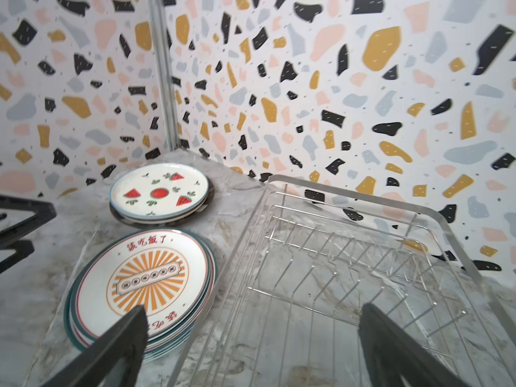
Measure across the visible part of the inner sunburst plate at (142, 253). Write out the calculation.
Real span: about 17.6 cm
Opposite edges: (77, 285), (206, 280)
Span in the image = sqrt((206 - 77)^2 + (285 - 280)^2) = 129 px
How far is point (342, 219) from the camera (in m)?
0.536
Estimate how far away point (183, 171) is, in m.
0.569
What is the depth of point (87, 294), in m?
0.296
